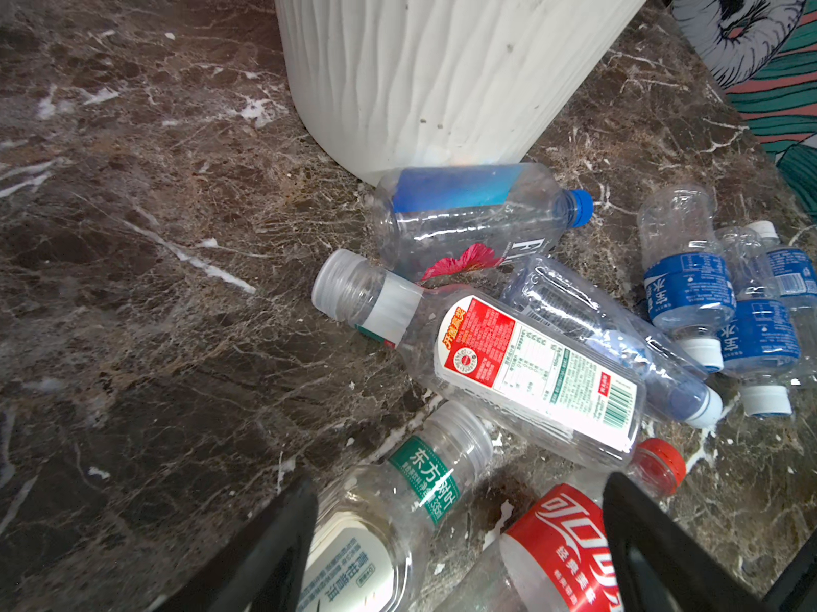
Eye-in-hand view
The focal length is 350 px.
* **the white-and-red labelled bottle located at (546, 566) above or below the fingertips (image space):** below
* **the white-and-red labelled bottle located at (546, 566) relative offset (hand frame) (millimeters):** right by 45 / down by 99 / forward by 33
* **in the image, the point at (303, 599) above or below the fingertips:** below
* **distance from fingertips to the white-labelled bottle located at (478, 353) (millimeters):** 99
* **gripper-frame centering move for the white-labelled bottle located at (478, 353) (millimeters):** right by 14 / down by 25
